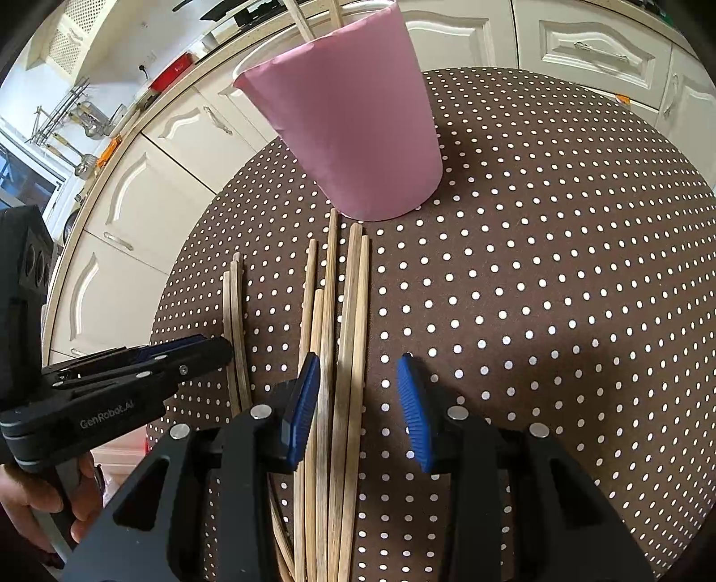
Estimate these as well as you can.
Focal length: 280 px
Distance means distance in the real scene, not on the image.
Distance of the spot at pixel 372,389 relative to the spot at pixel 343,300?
Best guess: 4.9 cm.
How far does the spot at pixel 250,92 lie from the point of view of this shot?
I'd say 8.1 cm.
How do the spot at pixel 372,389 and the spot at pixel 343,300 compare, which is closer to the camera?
It looks like the spot at pixel 372,389 is nearer.
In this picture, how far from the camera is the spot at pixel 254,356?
Looks like 15.9 cm.
